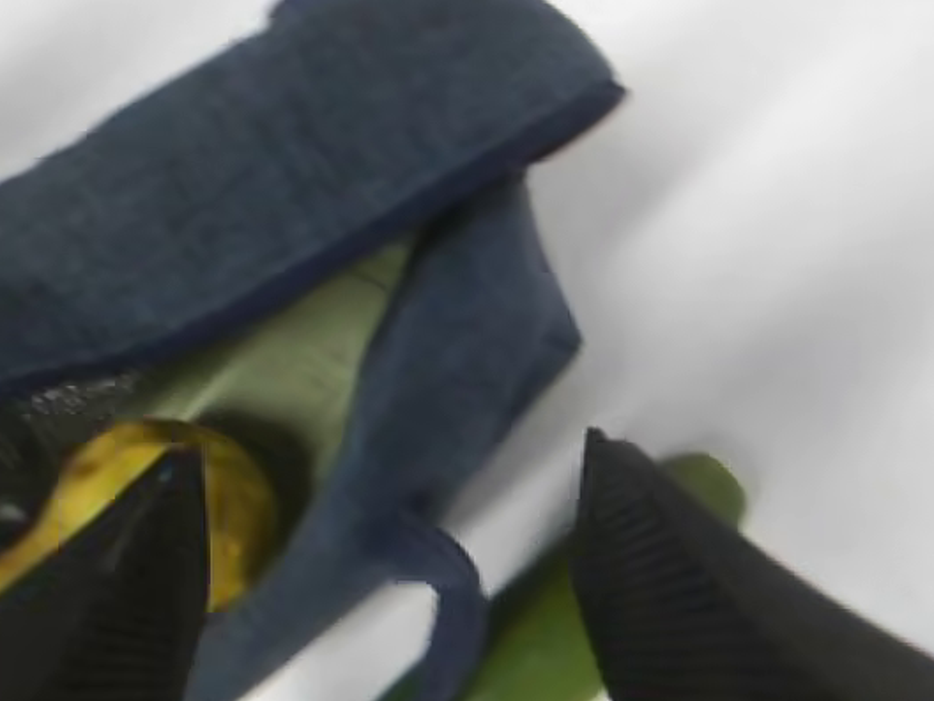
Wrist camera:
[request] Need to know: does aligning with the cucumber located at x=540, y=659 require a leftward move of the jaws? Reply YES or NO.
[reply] NO
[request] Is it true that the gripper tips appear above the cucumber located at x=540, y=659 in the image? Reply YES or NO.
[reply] YES
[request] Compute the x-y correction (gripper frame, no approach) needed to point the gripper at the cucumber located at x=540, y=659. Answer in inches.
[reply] right 1.9 / down 5.3
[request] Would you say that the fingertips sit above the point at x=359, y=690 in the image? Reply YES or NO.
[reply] YES
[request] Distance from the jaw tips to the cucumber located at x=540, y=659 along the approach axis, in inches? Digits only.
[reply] 4.1
